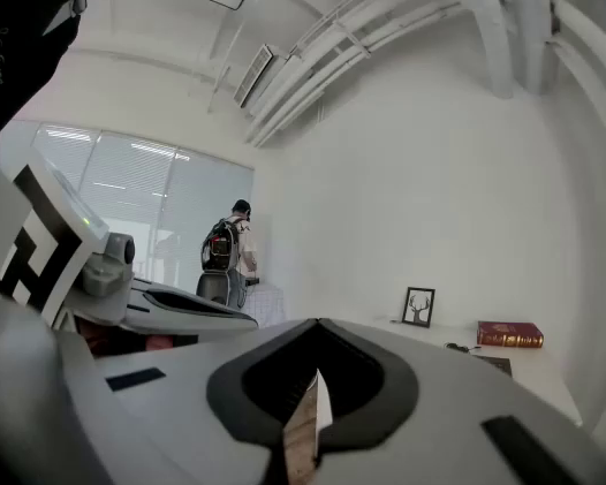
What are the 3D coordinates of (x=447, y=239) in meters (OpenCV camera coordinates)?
(0.733, -0.013, 0.715)

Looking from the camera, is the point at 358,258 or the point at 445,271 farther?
the point at 358,258

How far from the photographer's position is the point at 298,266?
68.24 inches

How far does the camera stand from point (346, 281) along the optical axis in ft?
4.06

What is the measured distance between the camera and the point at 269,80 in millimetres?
1404

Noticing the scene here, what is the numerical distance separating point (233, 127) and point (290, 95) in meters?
1.10

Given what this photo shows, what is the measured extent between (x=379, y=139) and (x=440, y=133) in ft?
1.46

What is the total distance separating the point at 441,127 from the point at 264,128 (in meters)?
2.01

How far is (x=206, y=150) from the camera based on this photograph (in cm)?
199.4

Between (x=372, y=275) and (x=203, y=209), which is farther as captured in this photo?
(x=203, y=209)

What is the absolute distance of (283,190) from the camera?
216.0cm

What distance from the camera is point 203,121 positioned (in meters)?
1.92

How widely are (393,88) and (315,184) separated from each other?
110.1 cm

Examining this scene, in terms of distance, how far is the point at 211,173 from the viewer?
2.07 m

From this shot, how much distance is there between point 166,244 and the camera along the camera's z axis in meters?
1.77

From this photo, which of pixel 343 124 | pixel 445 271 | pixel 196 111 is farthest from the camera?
pixel 196 111

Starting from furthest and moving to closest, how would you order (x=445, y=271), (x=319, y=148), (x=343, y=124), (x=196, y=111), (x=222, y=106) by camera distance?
(x=222, y=106), (x=196, y=111), (x=319, y=148), (x=343, y=124), (x=445, y=271)

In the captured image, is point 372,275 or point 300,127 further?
point 300,127

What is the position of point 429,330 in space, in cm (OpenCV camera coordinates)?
(59.2, 42.8, 66.0)

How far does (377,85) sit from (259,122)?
1427 mm

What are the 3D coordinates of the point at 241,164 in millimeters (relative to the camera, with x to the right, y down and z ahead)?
(-883, -1092, 2284)

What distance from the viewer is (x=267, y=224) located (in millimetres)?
2456

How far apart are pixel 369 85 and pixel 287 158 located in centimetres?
134.2
